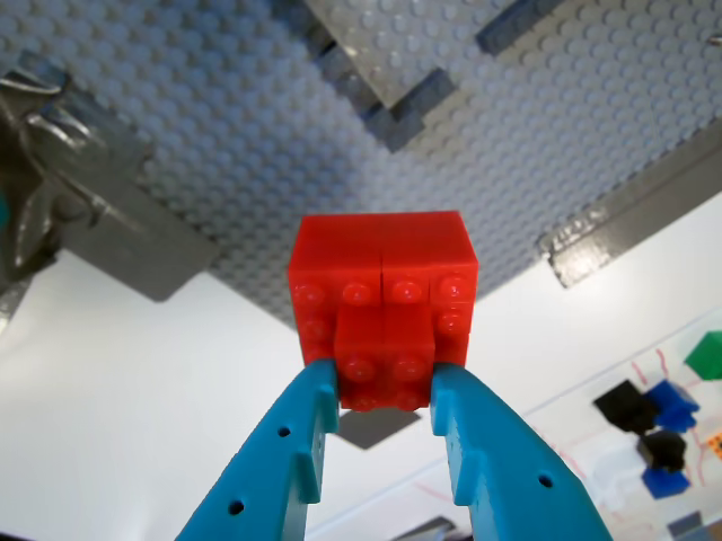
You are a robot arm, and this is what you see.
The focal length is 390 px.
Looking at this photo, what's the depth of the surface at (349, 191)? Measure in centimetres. 15.7 cm.
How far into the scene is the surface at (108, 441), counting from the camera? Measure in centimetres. Looks like 22.9 cm.
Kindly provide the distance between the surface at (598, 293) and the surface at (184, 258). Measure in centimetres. Around 20.7 cm, point to point.
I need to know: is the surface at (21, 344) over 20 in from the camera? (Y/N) N
